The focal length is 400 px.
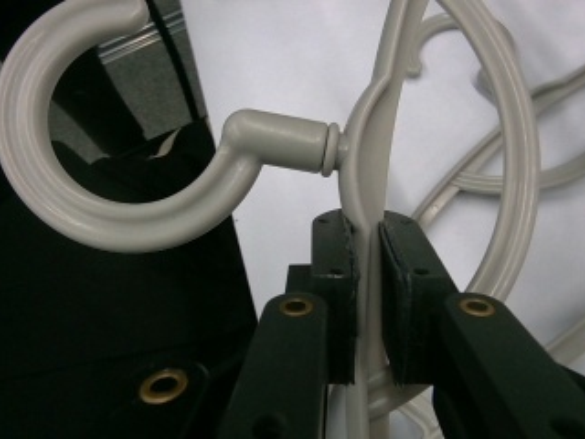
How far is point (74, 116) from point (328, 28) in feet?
1.135

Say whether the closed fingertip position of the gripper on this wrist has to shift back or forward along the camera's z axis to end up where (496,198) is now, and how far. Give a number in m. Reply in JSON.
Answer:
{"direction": "forward", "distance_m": 0.082}

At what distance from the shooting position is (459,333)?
60mm

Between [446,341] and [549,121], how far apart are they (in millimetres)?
191

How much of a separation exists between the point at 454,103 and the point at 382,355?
181mm

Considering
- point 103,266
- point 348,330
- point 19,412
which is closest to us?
point 348,330

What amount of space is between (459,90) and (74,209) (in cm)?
20.9

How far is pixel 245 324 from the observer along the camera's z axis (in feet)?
0.747

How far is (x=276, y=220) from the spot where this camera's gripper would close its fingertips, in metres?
0.115

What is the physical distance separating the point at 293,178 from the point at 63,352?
17.1 centimetres

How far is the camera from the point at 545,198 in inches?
7.35

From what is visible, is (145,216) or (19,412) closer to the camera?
(145,216)

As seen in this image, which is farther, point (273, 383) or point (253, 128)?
point (253, 128)

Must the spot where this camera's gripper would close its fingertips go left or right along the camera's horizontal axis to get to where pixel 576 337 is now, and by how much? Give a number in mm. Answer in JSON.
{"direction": "right", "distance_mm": 103}

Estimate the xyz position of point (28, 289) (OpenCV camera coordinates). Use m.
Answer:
(-0.168, 0.045, 0.267)

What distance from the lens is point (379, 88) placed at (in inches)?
3.38

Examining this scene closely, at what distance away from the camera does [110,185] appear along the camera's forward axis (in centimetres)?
34.5

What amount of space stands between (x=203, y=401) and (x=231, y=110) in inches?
9.00

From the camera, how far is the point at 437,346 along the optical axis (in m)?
0.066

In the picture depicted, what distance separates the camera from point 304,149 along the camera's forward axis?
0.082 metres

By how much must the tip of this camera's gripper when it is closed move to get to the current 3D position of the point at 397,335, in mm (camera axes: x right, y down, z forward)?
(2, 16, -37)

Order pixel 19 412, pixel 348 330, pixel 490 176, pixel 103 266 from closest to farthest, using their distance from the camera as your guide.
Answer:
pixel 348 330 < pixel 490 176 < pixel 19 412 < pixel 103 266

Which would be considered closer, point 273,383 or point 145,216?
point 273,383

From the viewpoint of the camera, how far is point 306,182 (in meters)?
0.227

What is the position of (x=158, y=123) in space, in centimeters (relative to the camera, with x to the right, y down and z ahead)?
(-36.3, -26.2, 111.8)

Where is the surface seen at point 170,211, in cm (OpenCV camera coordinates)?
(-2.5, -0.2, 8.7)

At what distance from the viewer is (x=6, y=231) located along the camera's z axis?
28.8cm
